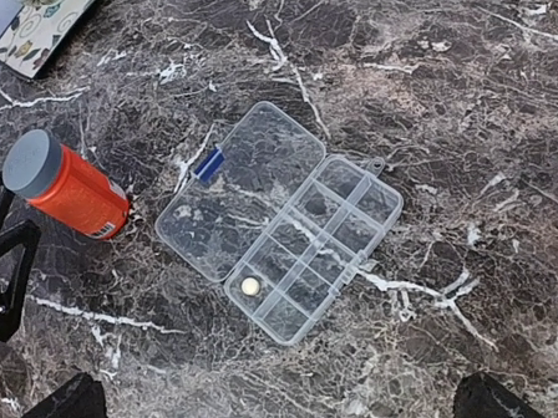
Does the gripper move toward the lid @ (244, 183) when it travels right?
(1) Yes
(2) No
(2)
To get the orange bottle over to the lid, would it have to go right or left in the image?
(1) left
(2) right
(2)
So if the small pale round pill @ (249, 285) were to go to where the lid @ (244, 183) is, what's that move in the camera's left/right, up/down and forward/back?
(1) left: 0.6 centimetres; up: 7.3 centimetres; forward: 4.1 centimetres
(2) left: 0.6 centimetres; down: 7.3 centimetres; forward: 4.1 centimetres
(1)
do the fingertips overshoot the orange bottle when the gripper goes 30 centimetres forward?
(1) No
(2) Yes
(2)
